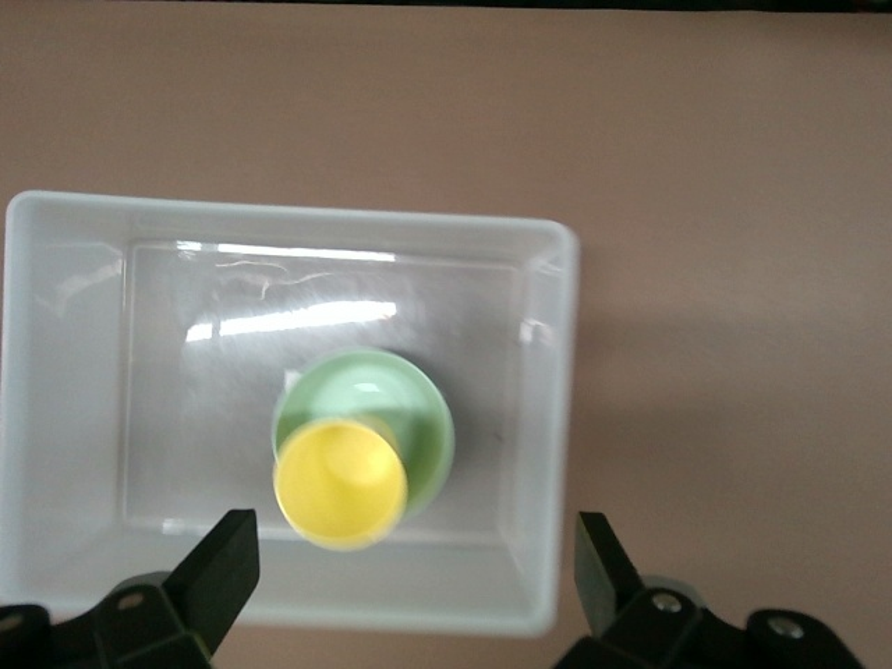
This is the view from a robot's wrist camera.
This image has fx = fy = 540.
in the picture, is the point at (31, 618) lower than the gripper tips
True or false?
True.

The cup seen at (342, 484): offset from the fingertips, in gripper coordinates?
The fingertips will meet the cup seen at (342, 484) after a gripper-frame move of 2.2 in left, 1.5 in down and 6.2 in forward.

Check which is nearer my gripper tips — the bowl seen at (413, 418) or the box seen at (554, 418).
Given the bowl seen at (413, 418) and the box seen at (554, 418), the closer one to the gripper is the box.

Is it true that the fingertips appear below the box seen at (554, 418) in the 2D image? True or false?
True.

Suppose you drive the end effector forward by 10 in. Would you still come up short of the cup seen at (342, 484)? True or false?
false

